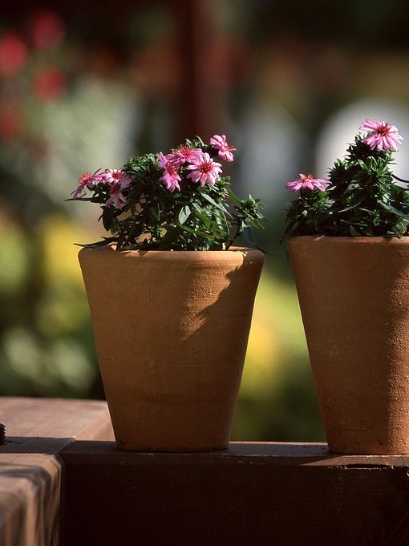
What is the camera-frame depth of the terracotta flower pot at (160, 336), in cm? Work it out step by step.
Edges: (170, 251), (170, 452)
True span across the view ≈ 13.3 cm
Apparent span = 452 − 251 = 201 px
Focal length ≈ 2970 px
Distance from the camera = focal length × true span ÷ apparent span = 2970 × 13.3 ÷ 201 = 196.5 cm
